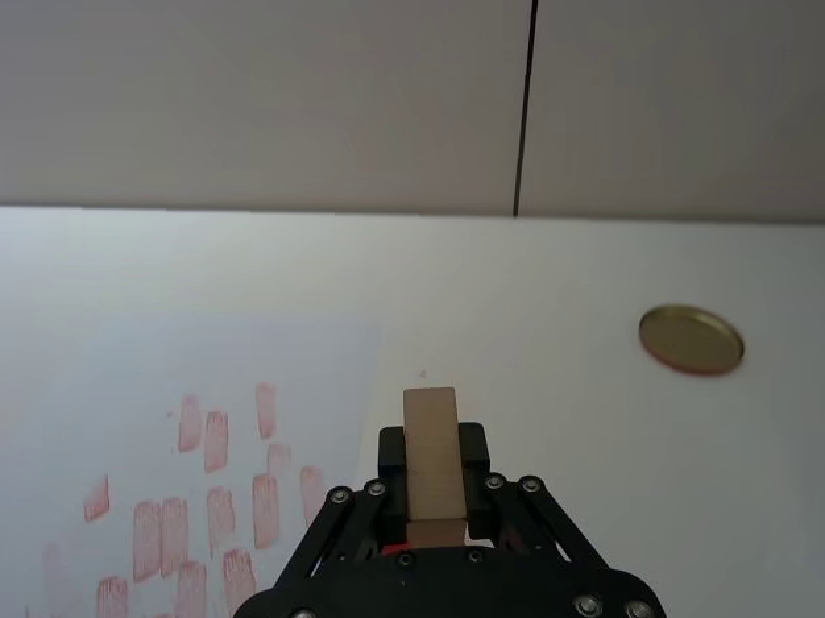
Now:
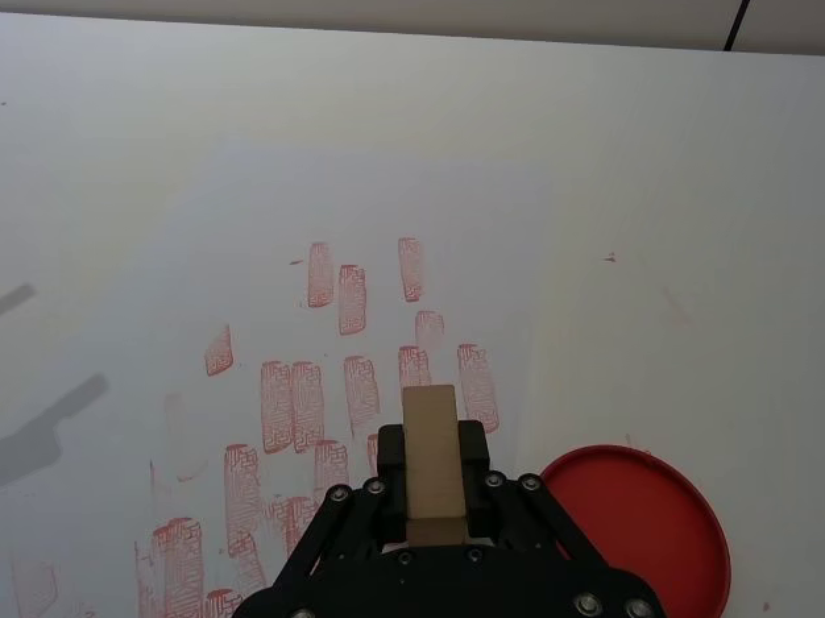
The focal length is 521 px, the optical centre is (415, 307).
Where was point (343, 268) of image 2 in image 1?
[209, 415]
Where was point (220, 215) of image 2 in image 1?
[103, 379]
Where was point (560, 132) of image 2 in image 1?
[387, 290]
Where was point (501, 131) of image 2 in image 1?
[341, 291]
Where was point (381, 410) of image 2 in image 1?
[236, 531]
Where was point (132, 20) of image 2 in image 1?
[28, 209]
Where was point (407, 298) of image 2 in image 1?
[262, 435]
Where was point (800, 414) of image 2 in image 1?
[549, 490]
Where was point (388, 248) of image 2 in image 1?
[247, 395]
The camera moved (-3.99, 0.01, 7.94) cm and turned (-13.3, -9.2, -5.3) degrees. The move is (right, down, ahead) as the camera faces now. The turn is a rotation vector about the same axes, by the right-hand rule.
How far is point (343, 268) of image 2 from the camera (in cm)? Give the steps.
Match in image 1: (209, 415)
Lens distortion: small
Without the rotation = (209, 415) rotated by (13.3, 9.2, 5.3) degrees = (300, 276)
Parallax in x = 300 - 343 = -43 px
Pixels from centre = 300 - 415 = -115 px
Depth = (focal length × move right - pixels from centre × move ahead) / parallax = (521 × (-3.99) - (-115) × 7.94) / (-43) = (-2078.79 - (-913.1)) / (-43) = -1165.69 / (-43) = 27.1 cm
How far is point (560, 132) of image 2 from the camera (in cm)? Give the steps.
Match in image 1: (387, 290)
Lens distortion: small
Without the rotation = (387, 290) rotated by (13.3, 9.2, 5.3) degrees = (479, 167)
Parallax in x = 479 - 560 = -81 px
Pixels from centre = 479 - 415 = 64 px
Depth = (focal length × move right - pixels from centre × move ahead) / parallax = (521 × (-3.99) - 64 × 7.94) / (-81) = (-2078.79 - 508.16) / (-81) = -2586.95 / (-81) = 31.9 cm
